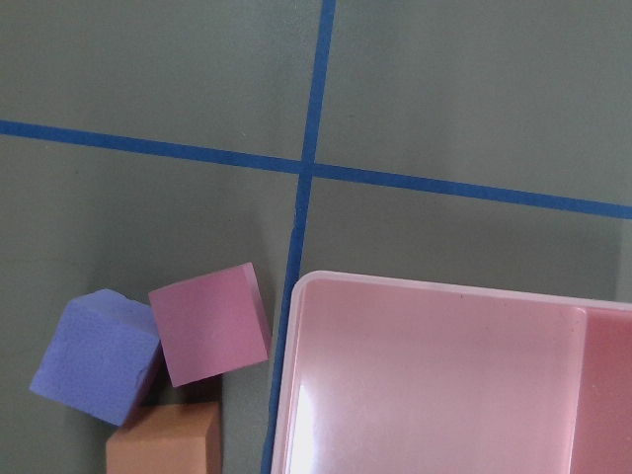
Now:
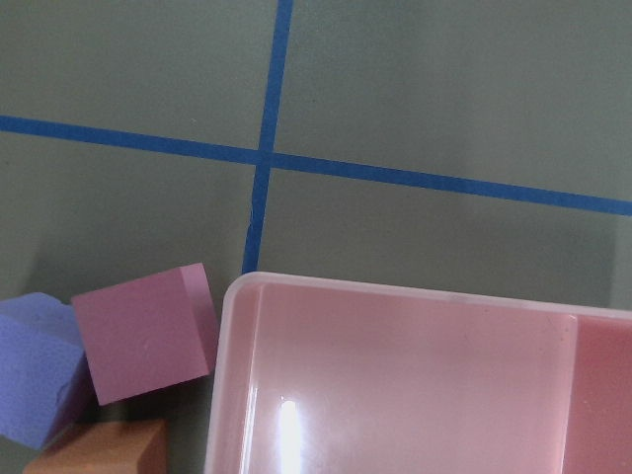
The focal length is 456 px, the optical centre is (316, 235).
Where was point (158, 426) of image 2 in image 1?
[215, 406]
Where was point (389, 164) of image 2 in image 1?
[418, 173]
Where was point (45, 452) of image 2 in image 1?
[122, 429]
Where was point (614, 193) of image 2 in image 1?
[620, 198]
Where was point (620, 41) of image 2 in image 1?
[626, 62]
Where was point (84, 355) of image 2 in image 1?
[160, 343]
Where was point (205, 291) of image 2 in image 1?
[256, 287]
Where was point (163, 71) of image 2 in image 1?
[216, 90]
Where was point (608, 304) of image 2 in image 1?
[615, 298]
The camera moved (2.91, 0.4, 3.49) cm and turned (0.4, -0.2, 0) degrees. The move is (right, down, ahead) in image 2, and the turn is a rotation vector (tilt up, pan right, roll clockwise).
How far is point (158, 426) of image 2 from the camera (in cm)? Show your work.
Same point in image 1: (215, 406)
Lens distortion: small
Corrected for the turn = (215, 406) rotated by (-0.4, 0.2, 0) degrees = (216, 410)
Disparity in x = 216 - 158 = 58 px
Pixels from centre = 216 - 316 = -100 px
Depth = (focal length × move right - pixels from centre × move ahead) / disparity = (456 × 2.91 - (-100) × 3.49) / 58 = (1326.96 - (-349)) / 58 = 1675.96 / 58 = 28.9 cm
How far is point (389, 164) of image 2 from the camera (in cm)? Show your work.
Same point in image 1: (418, 173)
Lens distortion: small
Corrected for the turn = (418, 173) rotated by (-0.4, 0.2, 0) degrees = (420, 176)
Disparity in x = 420 - 389 = 31 px
Pixels from centre = 420 - 316 = 104 px
Depth = (focal length × move right - pixels from centre × move ahead) / disparity = (456 × 2.91 - 104 × 3.49) / 31 = (1326.96 - 362.96) / 31 = 964 / 31 = 31.1 cm
